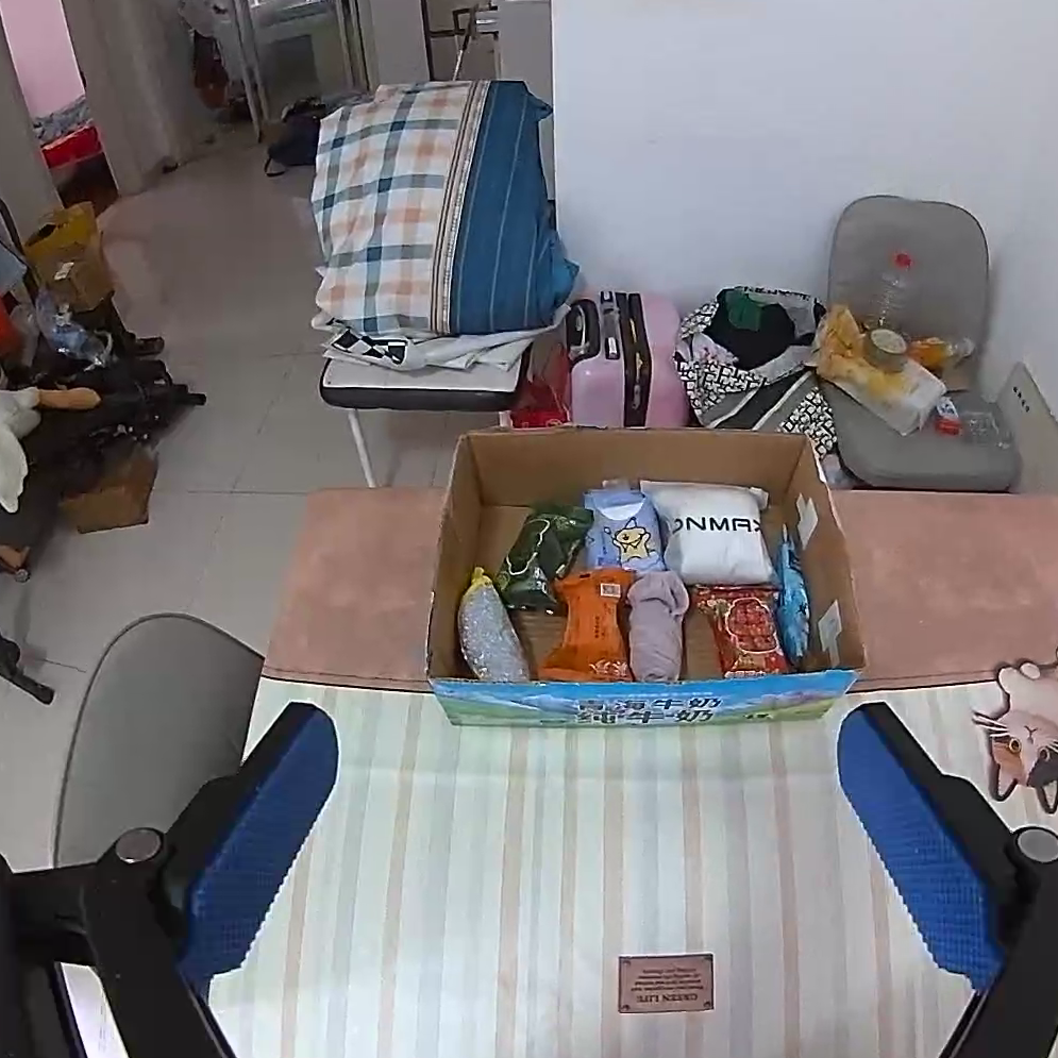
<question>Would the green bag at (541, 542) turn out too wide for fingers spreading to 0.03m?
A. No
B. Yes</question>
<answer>B.</answer>
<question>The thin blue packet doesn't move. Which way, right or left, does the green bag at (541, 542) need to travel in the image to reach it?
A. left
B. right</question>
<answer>B.</answer>
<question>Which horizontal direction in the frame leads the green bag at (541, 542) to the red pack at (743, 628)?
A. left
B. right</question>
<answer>B.</answer>
